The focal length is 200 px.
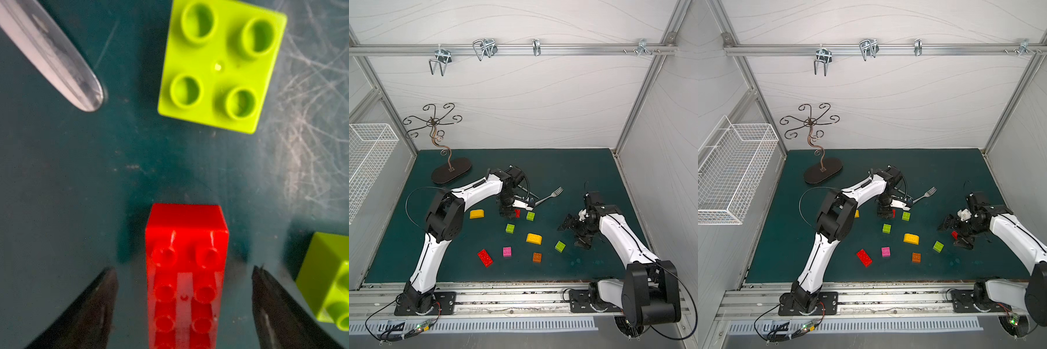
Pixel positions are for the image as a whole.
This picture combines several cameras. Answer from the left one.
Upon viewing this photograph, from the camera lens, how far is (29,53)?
0.074 m

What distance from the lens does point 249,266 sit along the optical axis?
104mm

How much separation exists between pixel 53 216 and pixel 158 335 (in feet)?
0.228

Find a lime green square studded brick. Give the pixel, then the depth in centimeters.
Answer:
(222,64), 6.1 centimeters

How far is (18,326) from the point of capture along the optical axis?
0.402 feet

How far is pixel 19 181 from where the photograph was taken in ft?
0.305

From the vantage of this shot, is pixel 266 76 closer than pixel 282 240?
Yes

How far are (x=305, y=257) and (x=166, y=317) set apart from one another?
0.249 feet

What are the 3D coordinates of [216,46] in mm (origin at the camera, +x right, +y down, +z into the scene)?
(13, -37, 59)

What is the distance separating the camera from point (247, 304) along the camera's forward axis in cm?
11.3

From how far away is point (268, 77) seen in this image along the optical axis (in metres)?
0.060

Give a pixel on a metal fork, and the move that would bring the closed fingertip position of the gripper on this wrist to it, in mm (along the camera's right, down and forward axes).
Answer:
[43,51], offset (-53, -89, -24)

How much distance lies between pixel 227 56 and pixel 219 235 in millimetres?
58

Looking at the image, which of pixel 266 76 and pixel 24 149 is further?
pixel 24 149

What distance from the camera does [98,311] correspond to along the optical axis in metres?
0.078

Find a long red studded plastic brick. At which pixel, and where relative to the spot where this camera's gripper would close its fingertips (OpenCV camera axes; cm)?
(185, 281), offset (-0.2, -0.8, -1.8)

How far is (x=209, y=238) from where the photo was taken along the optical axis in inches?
2.92

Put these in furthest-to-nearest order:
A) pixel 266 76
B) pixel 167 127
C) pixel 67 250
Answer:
pixel 67 250 > pixel 167 127 > pixel 266 76

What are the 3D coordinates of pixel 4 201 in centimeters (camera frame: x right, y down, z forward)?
(-7.8, 1.2, 9.6)

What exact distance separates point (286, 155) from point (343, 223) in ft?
0.159
